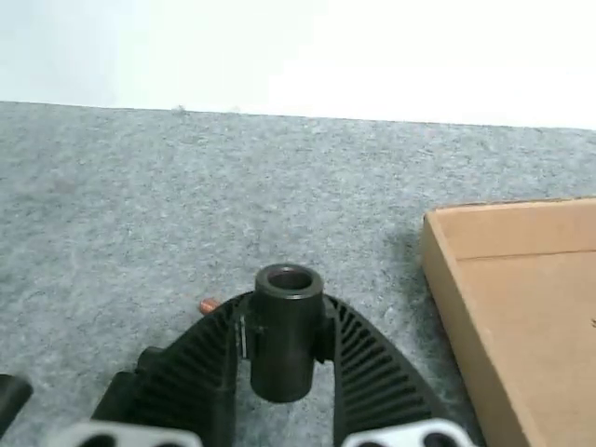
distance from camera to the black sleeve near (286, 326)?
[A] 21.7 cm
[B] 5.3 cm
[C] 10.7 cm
[C] 10.7 cm
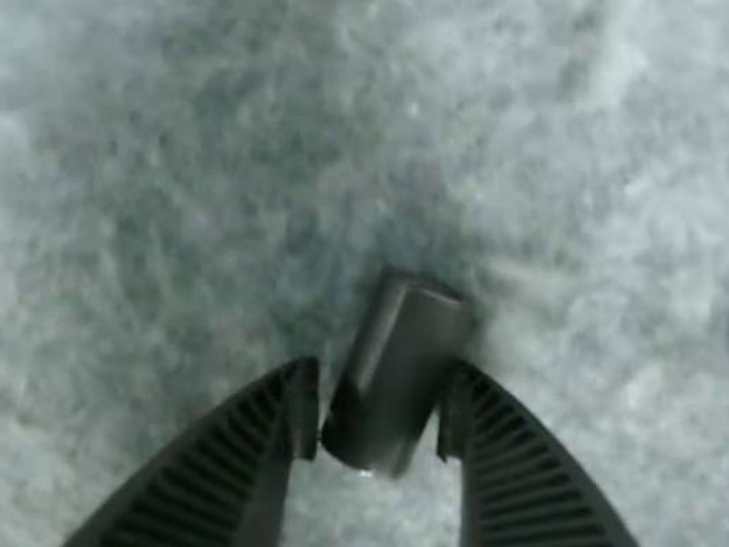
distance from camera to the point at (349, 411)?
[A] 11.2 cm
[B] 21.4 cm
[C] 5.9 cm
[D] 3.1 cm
[A] 11.2 cm
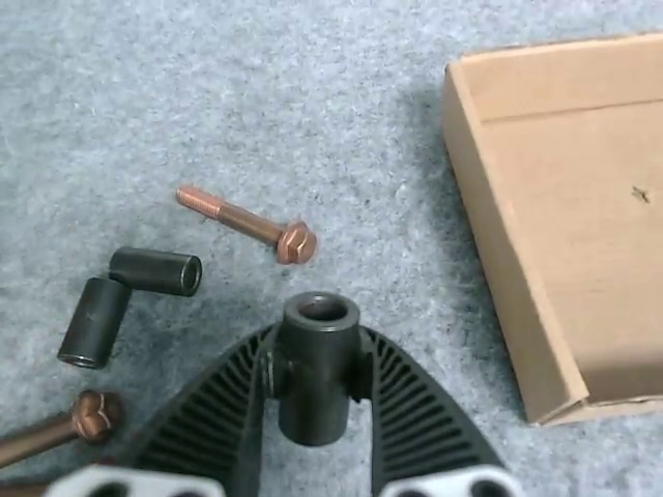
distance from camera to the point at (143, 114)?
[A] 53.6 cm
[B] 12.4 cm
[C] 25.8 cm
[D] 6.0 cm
[C] 25.8 cm
